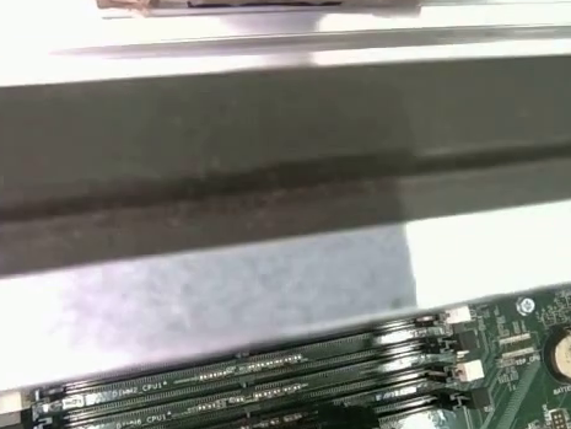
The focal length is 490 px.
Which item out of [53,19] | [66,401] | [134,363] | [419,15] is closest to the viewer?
[134,363]

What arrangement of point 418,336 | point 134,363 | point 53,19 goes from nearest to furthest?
point 134,363 → point 418,336 → point 53,19

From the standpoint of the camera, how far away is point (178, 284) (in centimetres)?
3.2

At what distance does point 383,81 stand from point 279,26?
0.694ft

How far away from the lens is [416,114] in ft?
0.117

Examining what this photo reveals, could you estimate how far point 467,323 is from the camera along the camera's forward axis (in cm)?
19.1

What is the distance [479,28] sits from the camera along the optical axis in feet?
0.815

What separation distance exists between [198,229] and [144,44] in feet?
0.677

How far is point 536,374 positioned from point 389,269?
0.193 meters

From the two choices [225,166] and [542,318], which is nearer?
[225,166]

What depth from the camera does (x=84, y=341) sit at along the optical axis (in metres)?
0.030

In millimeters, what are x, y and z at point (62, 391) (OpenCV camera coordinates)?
(-74, 59, 162)

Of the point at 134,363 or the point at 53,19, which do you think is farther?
the point at 53,19

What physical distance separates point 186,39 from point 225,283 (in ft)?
0.690

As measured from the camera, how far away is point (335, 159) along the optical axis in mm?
34

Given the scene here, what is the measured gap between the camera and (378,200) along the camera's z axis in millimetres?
35

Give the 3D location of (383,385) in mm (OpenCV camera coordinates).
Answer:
(37, 64, 178)

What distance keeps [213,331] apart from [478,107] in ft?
0.083

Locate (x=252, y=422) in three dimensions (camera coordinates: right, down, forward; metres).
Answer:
(-0.012, 0.073, 0.169)

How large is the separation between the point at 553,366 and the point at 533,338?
13 mm

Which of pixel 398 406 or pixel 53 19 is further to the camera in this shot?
pixel 53 19

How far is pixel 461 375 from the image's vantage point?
0.169 meters

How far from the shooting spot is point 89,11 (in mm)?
218
